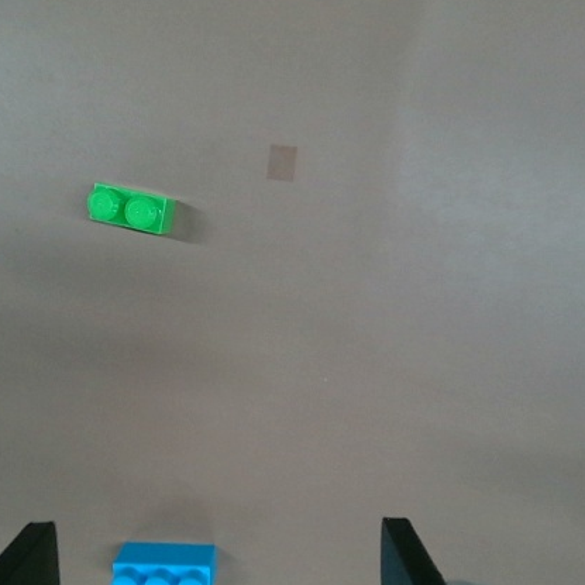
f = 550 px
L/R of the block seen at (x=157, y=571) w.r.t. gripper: Left.
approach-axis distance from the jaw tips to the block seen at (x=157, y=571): 13.7 inches.
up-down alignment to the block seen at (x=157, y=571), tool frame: Down by 8.3 inches.
